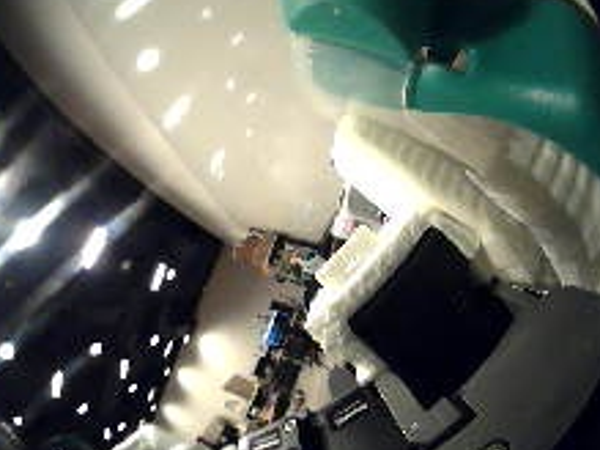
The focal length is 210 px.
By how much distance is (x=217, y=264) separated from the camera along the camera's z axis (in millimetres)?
6160

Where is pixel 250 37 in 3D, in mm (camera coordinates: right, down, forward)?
(-144, -630, 523)

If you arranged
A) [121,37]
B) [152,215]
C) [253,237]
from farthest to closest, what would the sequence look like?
[152,215] → [253,237] → [121,37]

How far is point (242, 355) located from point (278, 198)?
5.204 m

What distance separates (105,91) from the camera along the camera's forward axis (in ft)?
3.613

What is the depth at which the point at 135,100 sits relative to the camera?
0.879 m

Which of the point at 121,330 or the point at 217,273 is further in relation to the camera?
the point at 217,273

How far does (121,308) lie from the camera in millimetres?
3181

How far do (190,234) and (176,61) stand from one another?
4.846 m

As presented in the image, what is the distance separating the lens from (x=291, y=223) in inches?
84.38

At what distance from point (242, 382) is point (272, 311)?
2.112 m

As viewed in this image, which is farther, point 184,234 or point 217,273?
point 217,273

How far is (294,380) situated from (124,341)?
390.6 cm

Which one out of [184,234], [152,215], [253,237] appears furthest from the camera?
[184,234]

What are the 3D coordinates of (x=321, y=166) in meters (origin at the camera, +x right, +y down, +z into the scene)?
(0.128, -0.324, 1.146)

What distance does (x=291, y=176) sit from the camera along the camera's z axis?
4.358 feet

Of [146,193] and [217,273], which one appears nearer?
[146,193]

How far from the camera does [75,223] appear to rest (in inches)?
79.94

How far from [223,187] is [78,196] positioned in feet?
8.358

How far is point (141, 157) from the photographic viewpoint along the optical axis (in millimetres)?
2127

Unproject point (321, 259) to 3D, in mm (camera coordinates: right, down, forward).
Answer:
(170, 263, 1620)

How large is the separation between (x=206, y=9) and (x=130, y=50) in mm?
510

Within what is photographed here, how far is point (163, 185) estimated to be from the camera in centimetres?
285.3
